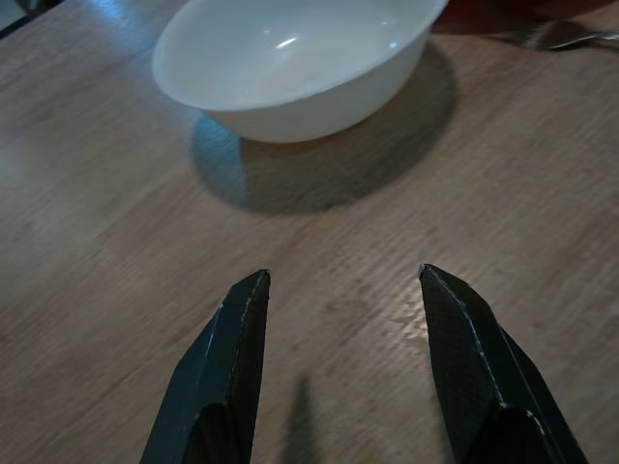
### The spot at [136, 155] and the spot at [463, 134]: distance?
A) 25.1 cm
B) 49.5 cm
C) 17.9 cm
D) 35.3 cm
C

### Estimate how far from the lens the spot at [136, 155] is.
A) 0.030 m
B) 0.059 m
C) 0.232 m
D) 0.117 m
C

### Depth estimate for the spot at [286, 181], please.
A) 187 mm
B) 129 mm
A

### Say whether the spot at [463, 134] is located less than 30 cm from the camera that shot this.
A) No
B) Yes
B

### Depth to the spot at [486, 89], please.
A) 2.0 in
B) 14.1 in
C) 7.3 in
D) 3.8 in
C

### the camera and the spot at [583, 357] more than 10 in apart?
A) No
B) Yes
A

